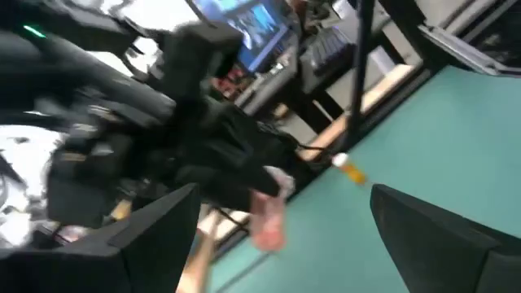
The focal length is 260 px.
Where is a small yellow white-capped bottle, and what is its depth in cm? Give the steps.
Location: (343, 163)
Edge pixels: (335, 155), (366, 181)
Span in pixels = √((366 − 335)² + (181 − 155)²) = 40 px
True span ≈ 7.2 cm
Distance from the camera = focal length × true span ÷ span in pixels = 260 × 7.2 ÷ 40 = 46.8 cm
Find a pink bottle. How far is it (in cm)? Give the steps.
Location: (269, 207)
Edge pixels: (252, 206), (284, 211)
Span in pixels = √((284 − 252)² + (211 − 206)²) = 32 px
True span ≈ 2.4 cm
Distance from the camera = focal length × true span ÷ span in pixels = 260 × 2.4 ÷ 32 = 19.5 cm
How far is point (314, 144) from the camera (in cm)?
70.0
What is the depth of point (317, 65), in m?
0.92
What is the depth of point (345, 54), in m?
0.85
